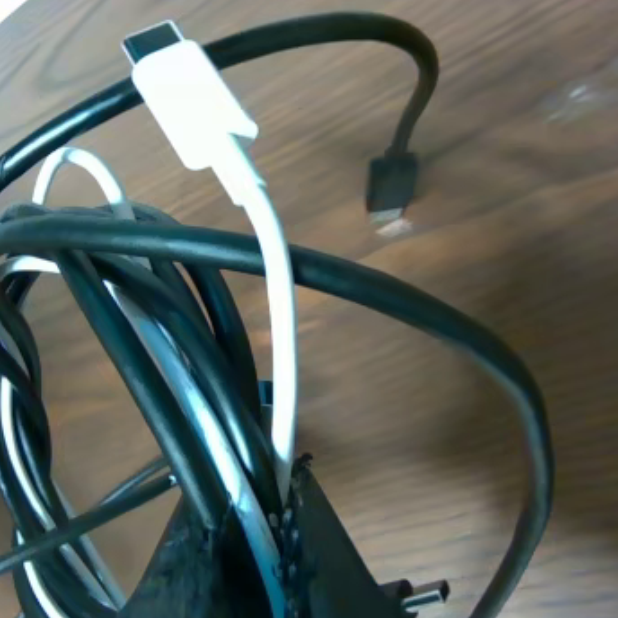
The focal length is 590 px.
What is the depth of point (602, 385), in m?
0.166
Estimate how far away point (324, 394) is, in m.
0.212
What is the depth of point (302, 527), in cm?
7.4
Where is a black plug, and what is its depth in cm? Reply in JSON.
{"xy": [390, 193], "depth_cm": 22.2}
